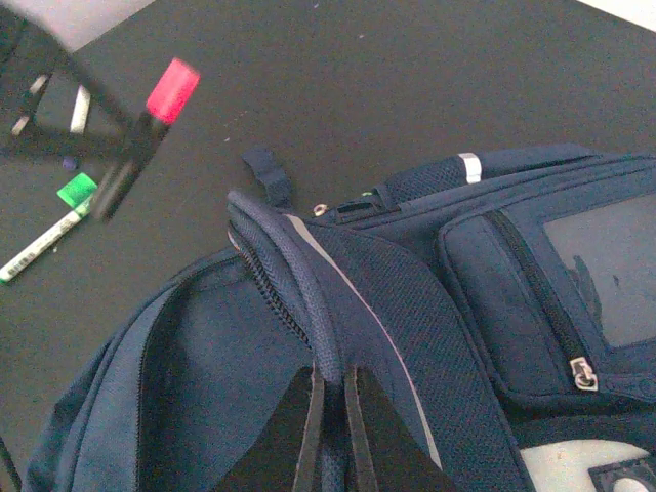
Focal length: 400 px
Q: distance between the spot at pixel column 615, row 161 and the spot at pixel column 601, row 167 (metres)? Tell me briefly.
Answer: I'd say 0.011 metres.
Q: distance between the spot at pixel column 357, row 375 and the spot at pixel column 26, row 249 (metres)? Tell me briefly.
Answer: I'd say 0.423 metres.
Q: distance between the spot at pixel column 530, row 325 and the spot at pixel column 412, row 149 (metres)? Tell me briefly.
Answer: I'd say 0.228 metres.
Is the camera more than 0.38 metres away from the spot at pixel column 530, row 325?
Answer: No.
Which has the larger depth value, the spot at pixel column 601, row 167 or the spot at pixel column 26, row 249? Tell me briefly.
Answer: My answer is the spot at pixel column 26, row 249.
